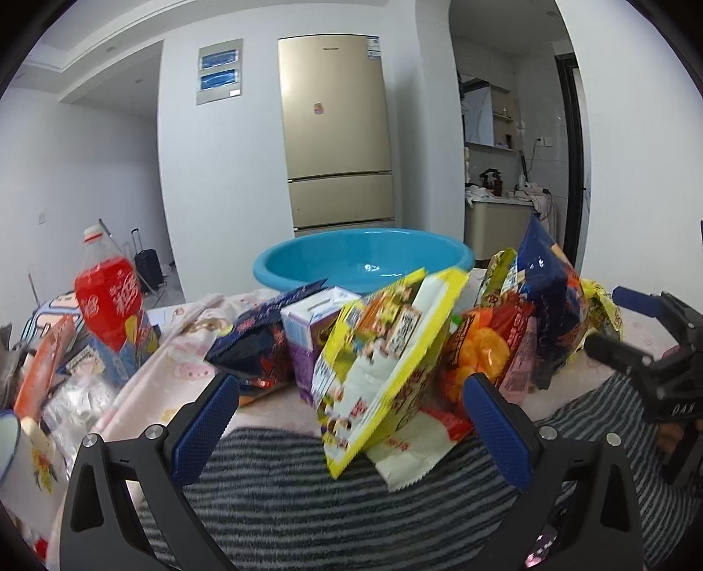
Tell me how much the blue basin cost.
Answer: The photo doesn't show what the basin cost, so I can't tell.
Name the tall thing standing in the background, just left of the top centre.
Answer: A gold-coloured refrigerator
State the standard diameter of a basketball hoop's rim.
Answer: 18 inches (about 46 cm)
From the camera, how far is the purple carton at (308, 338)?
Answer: 0.196 m
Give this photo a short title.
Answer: Snacks Within the Gripper's Reach
